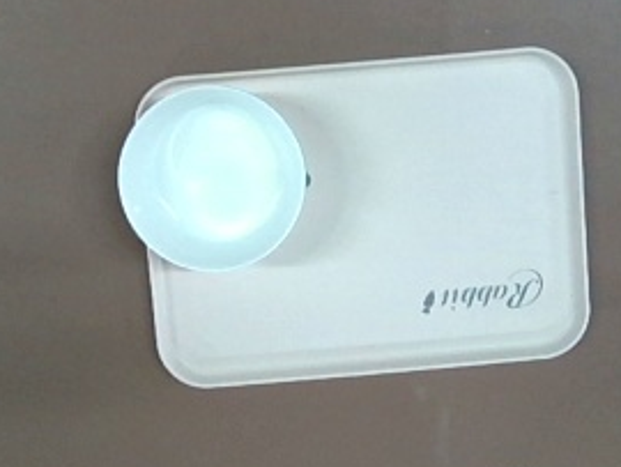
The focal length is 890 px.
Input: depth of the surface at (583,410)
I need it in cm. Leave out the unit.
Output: 65.9
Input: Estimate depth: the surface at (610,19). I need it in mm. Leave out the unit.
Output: 609
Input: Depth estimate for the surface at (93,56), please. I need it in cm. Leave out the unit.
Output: 60.2
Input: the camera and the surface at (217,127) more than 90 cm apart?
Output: Nope.
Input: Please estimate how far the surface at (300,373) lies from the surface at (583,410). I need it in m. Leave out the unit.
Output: 0.206
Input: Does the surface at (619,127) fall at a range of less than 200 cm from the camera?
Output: Yep.
